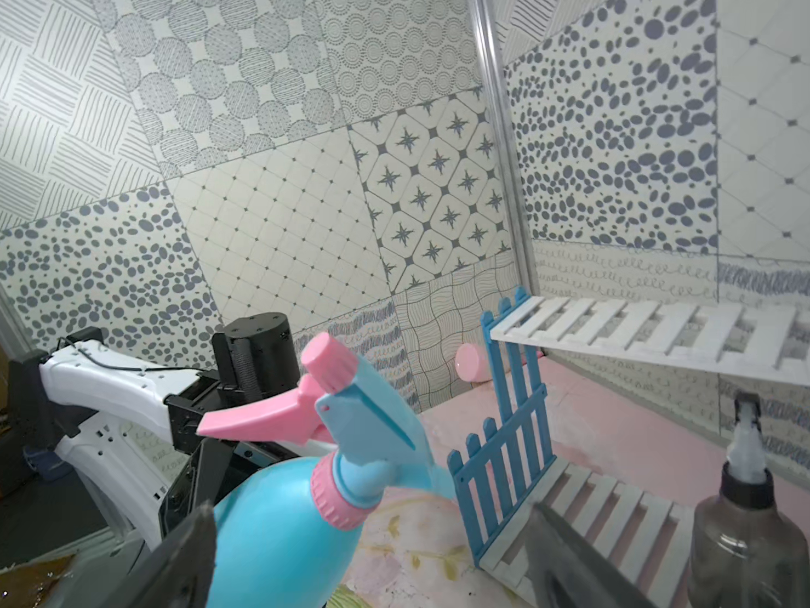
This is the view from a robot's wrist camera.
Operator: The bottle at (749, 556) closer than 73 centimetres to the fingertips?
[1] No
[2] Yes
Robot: [2] Yes
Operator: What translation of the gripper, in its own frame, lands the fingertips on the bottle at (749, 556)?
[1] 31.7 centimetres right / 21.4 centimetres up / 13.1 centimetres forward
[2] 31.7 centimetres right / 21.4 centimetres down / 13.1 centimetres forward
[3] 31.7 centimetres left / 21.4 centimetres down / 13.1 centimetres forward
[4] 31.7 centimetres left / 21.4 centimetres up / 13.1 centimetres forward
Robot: [2] 31.7 centimetres right / 21.4 centimetres down / 13.1 centimetres forward
